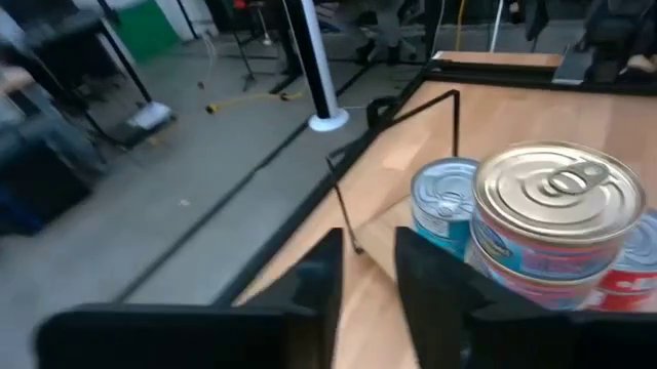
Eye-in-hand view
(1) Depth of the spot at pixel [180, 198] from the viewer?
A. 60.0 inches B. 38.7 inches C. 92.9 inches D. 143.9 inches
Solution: C. 92.9 inches
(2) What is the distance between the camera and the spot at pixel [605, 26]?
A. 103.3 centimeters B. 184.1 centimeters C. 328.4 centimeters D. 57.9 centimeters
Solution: D. 57.9 centimeters
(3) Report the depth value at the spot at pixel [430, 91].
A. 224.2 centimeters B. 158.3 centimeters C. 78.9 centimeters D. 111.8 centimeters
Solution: C. 78.9 centimeters
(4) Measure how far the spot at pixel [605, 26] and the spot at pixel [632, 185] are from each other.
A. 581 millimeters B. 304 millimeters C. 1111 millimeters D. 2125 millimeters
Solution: A. 581 millimeters
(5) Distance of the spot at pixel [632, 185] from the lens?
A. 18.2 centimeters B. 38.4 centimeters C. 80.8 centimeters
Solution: A. 18.2 centimeters
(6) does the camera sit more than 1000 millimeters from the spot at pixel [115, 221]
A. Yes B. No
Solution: A. Yes
